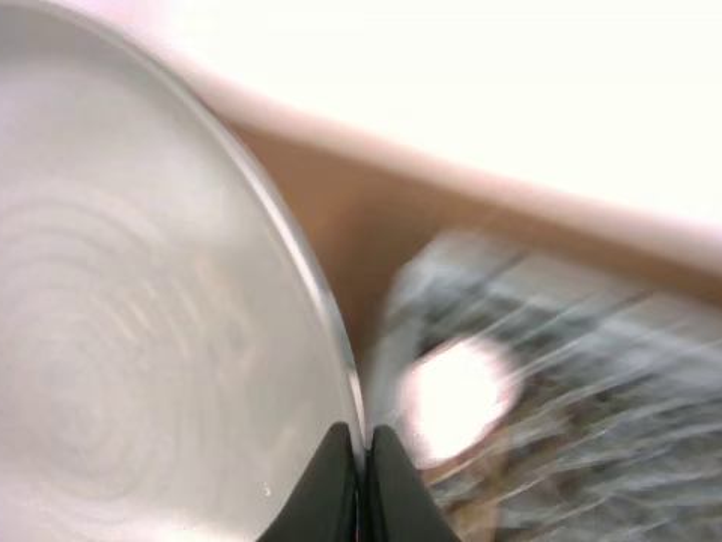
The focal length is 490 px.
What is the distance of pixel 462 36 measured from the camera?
40.7cm

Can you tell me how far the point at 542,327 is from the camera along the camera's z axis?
42.1cm

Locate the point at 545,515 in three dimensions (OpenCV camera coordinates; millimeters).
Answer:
(146, 194, 386)

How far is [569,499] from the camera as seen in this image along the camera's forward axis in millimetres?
395

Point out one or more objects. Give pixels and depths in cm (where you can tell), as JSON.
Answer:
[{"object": "pale grey-white round plate", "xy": [77, 301]}, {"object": "dishwasher rack", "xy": [637, 393], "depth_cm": 43.4}]

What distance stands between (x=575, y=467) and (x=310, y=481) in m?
0.409

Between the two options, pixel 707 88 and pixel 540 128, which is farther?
pixel 540 128

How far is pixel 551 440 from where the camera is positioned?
415 millimetres

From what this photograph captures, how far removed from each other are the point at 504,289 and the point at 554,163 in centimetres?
18.0

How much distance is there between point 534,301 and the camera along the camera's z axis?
0.392 meters

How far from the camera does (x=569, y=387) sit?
436 millimetres

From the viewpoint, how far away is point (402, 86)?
455mm

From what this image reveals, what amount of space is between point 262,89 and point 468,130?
21.4 centimetres

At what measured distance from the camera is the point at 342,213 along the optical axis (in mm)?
496

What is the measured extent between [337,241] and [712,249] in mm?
416

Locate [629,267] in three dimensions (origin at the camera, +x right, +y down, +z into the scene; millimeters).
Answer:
(291, -4, 526)

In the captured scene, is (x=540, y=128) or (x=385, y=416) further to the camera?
(x=540, y=128)

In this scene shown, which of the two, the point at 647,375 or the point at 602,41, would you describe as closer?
the point at 602,41
